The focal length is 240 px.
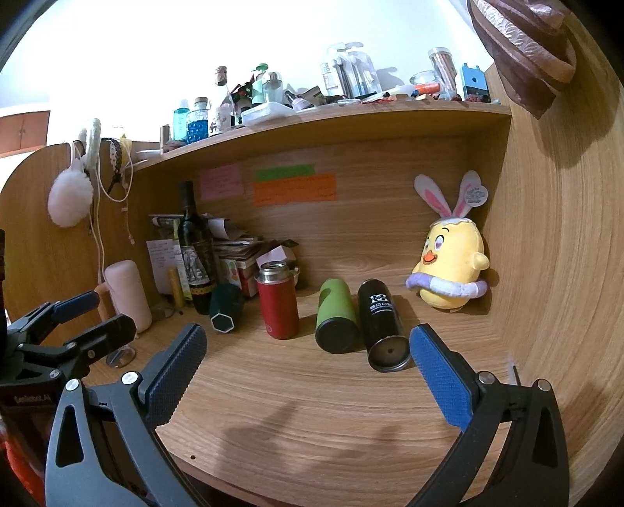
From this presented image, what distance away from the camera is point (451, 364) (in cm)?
7.1

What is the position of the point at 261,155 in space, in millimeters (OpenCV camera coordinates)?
(-116, -259, 558)

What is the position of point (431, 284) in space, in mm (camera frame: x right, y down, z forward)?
(213, 44, 372)

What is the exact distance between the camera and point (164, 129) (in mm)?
408

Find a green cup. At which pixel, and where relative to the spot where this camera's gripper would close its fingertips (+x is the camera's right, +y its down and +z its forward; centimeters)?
[336, 317], offset (4.1, 4.8, 20.9)

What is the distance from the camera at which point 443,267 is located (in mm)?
376

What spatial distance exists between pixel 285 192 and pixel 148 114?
0.664m

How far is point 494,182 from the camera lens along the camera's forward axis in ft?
1.045

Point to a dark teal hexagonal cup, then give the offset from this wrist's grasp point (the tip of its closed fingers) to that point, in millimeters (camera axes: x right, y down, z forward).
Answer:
(225, 308), offset (-154, 57, 296)

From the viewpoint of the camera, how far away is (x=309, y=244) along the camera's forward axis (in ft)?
1.961

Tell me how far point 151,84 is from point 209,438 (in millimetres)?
1073

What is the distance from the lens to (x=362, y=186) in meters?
0.521

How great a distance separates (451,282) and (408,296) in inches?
6.26

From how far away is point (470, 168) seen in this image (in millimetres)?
421

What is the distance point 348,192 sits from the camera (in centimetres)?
53.4

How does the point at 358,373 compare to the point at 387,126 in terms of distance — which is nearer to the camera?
the point at 358,373

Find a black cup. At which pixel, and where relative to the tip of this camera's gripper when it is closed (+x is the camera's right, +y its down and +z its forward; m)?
(384, 326), offset (0.103, 0.055, 0.176)

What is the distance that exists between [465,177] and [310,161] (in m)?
0.355

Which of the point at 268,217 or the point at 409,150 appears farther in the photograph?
the point at 268,217

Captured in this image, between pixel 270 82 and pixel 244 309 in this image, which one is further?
pixel 244 309
